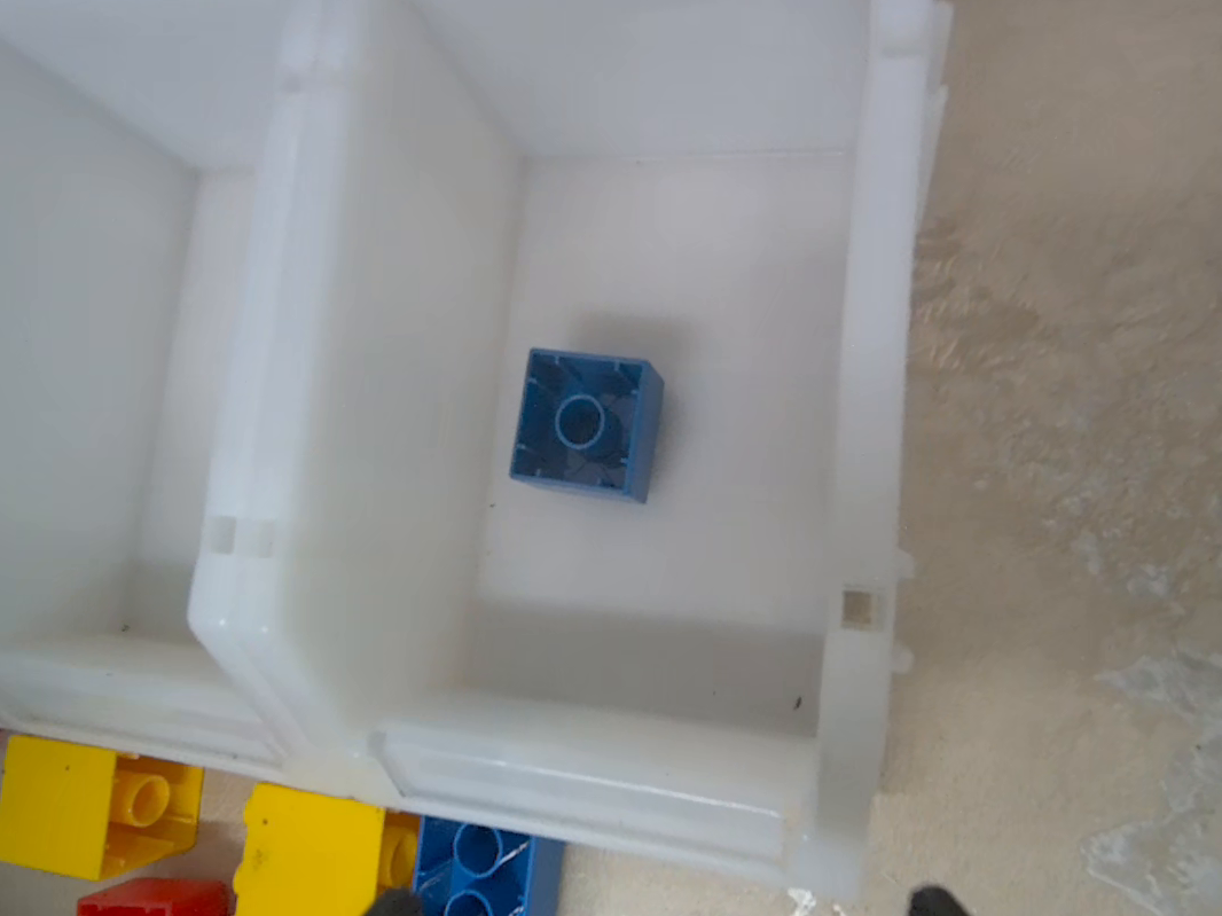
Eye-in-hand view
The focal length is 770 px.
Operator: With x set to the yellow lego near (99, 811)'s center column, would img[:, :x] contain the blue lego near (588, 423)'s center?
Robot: No.
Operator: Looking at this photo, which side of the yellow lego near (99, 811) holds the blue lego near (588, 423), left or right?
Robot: Right.
